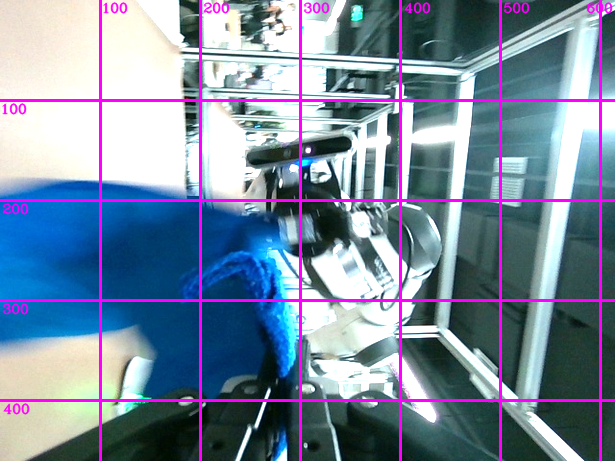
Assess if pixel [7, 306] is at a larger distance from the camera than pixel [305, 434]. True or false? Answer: true
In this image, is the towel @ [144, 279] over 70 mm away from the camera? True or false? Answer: true
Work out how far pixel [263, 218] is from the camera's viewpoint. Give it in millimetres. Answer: Roughly 183 mm.
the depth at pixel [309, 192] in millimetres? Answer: Depth: 312 mm.
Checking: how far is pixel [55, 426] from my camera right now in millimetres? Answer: Estimated at 613 mm.
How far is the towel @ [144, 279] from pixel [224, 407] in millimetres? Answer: Estimated: 83 mm.
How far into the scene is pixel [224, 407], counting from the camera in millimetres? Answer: Maybe 113 mm.
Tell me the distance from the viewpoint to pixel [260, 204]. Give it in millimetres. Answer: Looks like 312 mm.
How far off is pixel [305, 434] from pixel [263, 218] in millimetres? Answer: 110 mm
